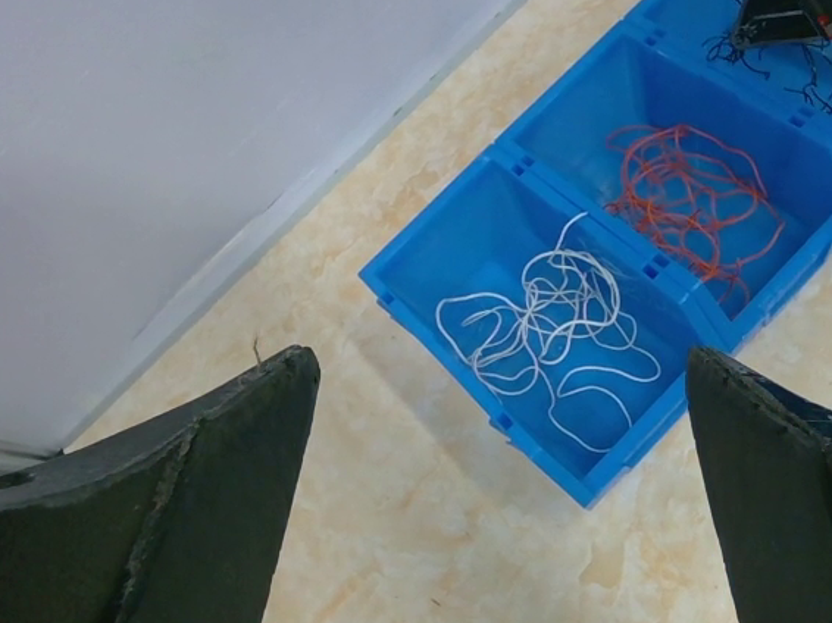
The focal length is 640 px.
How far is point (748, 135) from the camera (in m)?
0.496
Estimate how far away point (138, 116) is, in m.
0.545
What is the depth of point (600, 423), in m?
0.506
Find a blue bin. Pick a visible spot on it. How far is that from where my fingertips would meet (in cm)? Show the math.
Where the fingertips would meet: at (498, 360), depth ≈ 14.9 cm
Blue bin: at (494, 219), depth ≈ 55.2 cm
Forward = object depth - fingertip depth = 55.2 - 14.9 = 40.3 cm
Right of the fingertips ≈ -0.3 cm
Down from the fingertips ≈ -7.0 cm
Total distance = √(forward² + right² + down²) = √(40.3² + (-0.3)² + (-7.0)²) = 40.9 cm
